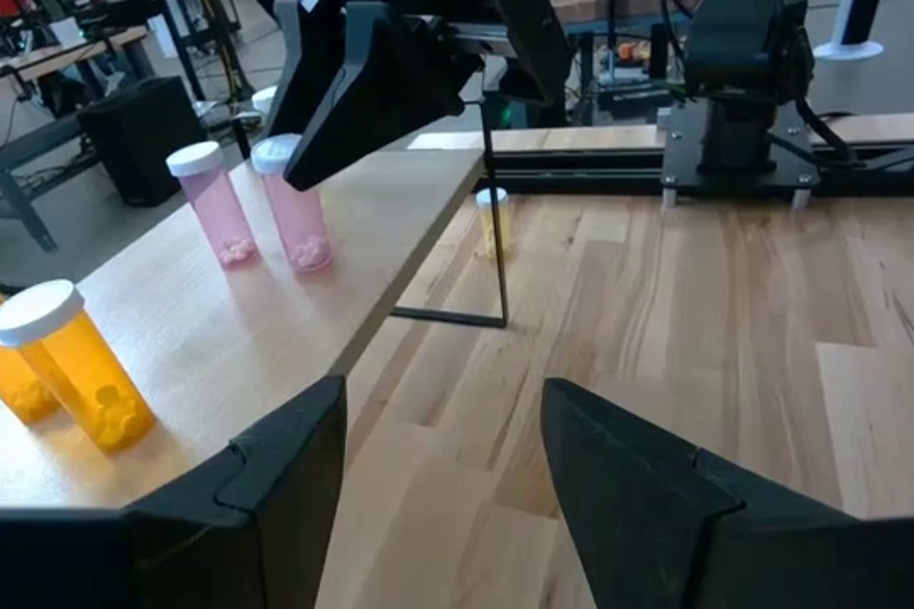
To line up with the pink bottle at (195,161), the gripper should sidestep left.
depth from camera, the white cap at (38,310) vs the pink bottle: closer
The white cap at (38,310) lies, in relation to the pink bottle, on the left side of it in the image.
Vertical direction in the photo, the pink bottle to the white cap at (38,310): down.
